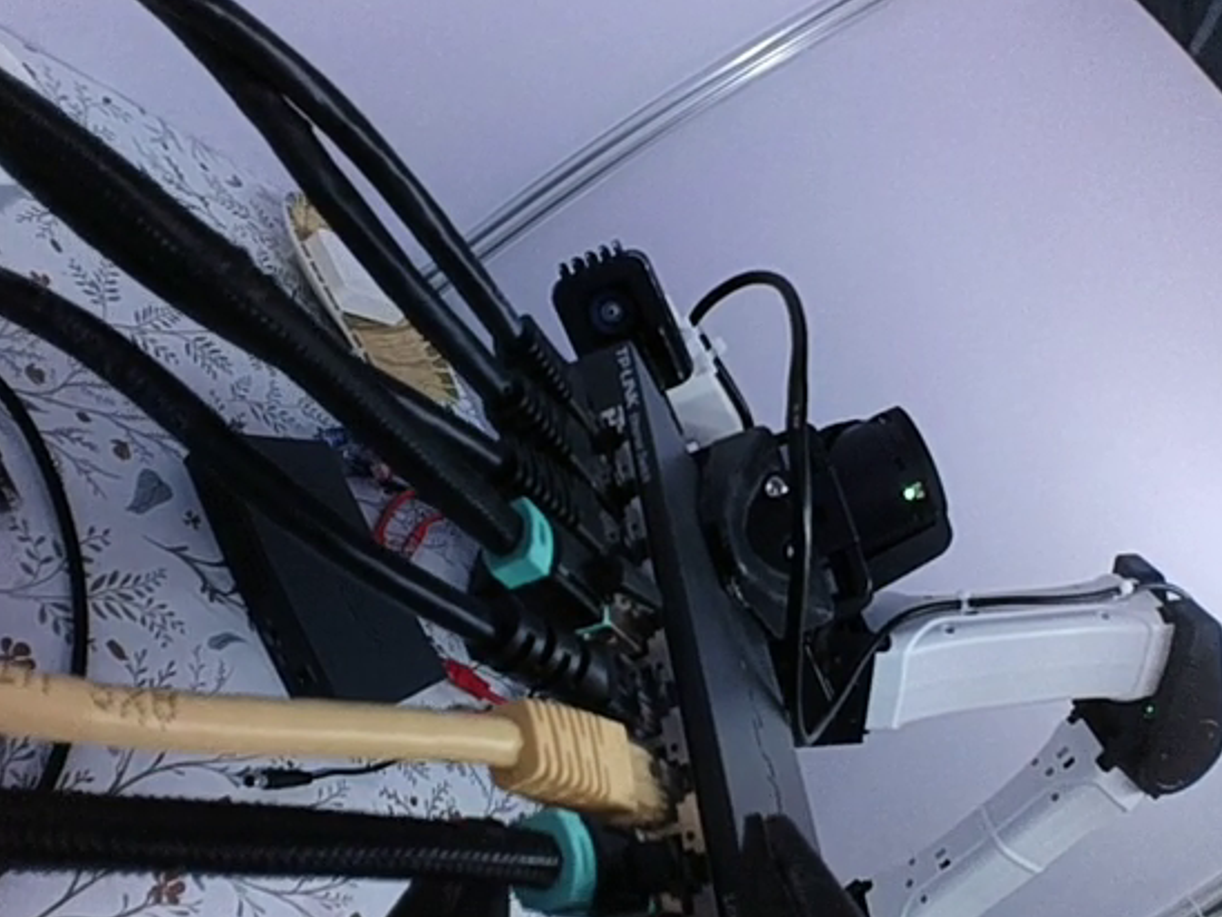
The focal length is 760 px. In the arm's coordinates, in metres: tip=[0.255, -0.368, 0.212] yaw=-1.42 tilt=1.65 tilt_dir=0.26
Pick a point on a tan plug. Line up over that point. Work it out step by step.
Tan plug: at (580, 753)
Where the gripper would land: (624, 847)
Gap right in the picture ≈ -0.017 m
Gap up in the picture ≈ 0.001 m
Picture right, in the arm's axes = (cos(yaw), sin(yaw)) = (cos(-1.42), sin(-1.42)) = (0.150, -0.989)
Picture up, in the arm's axes = (-sin(yaw), cos(yaw)) = (0.989, 0.150)
Move = gap right × picture right + gap up × picture up = -0.017 × (0.150, -0.989) + 0.001 × (0.989, 0.150) = (-0.002, 0.017) m
Goal = tip + move = (0.255, -0.368) + (-0.002, 0.017) = (0.253, -0.351) m
Distance to move = √((-0.002)² + 0.017²) = 0.017 m
Already lined up (within 0.02 m)? 0.017 < 0.02, so yes
